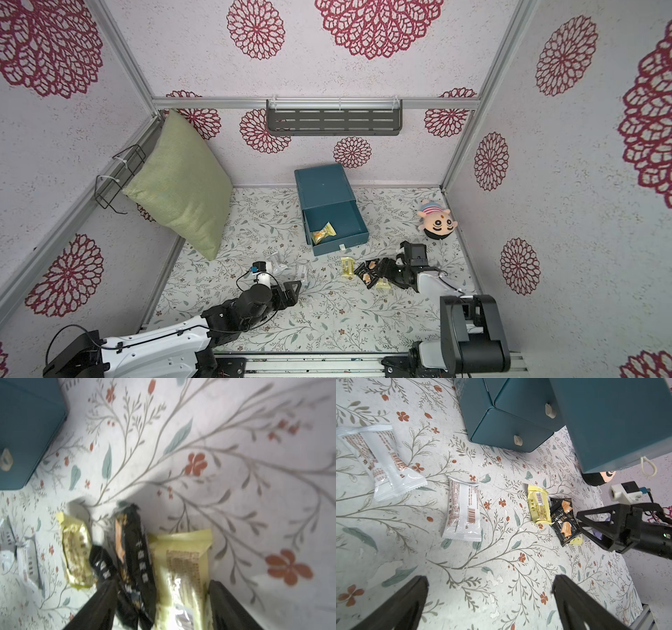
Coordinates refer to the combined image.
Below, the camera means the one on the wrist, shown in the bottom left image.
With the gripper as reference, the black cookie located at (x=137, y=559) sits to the left.
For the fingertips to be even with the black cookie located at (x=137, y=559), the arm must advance 1.0 cm.
